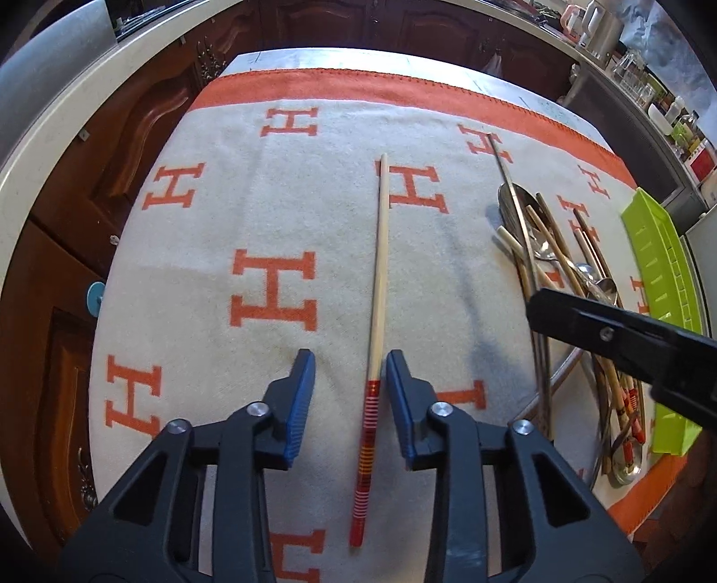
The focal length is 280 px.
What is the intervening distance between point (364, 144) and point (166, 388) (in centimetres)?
20.7

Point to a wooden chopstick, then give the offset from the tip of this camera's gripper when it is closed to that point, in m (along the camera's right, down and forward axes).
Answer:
[379, 269], offset (0.015, -0.042, 0.019)

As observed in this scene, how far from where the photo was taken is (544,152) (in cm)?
22.2

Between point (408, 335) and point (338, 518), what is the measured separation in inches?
4.01

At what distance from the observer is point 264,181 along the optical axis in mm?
169

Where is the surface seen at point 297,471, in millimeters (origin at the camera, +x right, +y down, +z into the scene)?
(-25, 89, 106)

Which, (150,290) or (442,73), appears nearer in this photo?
(150,290)

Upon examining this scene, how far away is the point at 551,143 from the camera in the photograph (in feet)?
0.77

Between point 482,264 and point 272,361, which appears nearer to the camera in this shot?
point 272,361

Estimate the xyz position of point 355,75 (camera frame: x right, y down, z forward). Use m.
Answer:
(0.005, -0.227, 0.241)

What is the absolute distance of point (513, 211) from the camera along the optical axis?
6.30 inches

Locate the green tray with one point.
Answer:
[663,287]

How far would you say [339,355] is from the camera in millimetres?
130

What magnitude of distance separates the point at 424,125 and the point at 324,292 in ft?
0.57

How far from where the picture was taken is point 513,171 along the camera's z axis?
0.648ft

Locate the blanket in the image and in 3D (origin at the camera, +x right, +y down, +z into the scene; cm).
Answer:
(224, 215), at (-7.9, -4.1, 15.6)

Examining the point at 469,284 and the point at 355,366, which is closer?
the point at 355,366

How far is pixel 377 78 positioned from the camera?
0.790 feet

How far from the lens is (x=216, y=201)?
0.16 m
